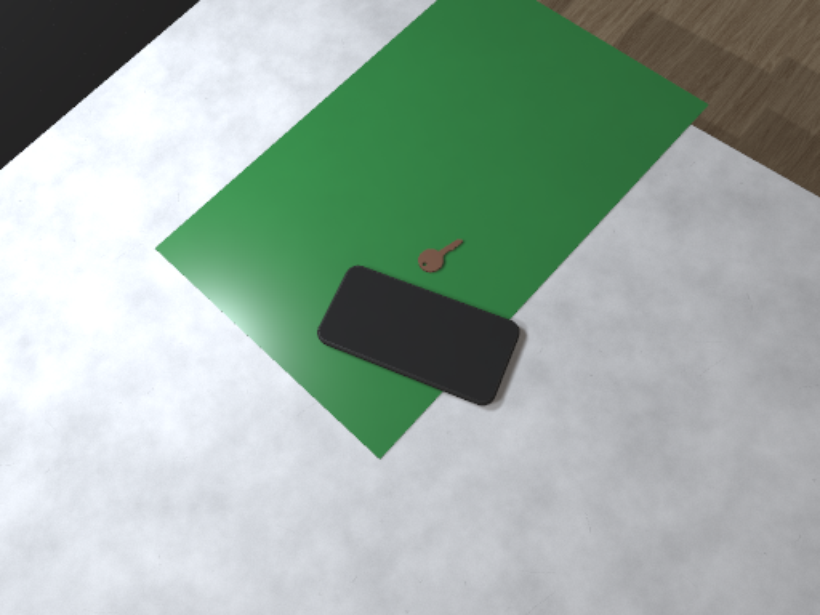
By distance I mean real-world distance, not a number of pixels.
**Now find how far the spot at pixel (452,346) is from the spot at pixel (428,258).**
3.4 inches

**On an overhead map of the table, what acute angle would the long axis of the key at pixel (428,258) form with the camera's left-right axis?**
51°

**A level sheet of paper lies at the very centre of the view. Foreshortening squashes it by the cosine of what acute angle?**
23°

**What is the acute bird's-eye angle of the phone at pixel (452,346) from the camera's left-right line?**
23°

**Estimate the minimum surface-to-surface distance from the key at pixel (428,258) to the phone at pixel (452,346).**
0.7 inches

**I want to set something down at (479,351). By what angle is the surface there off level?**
0°

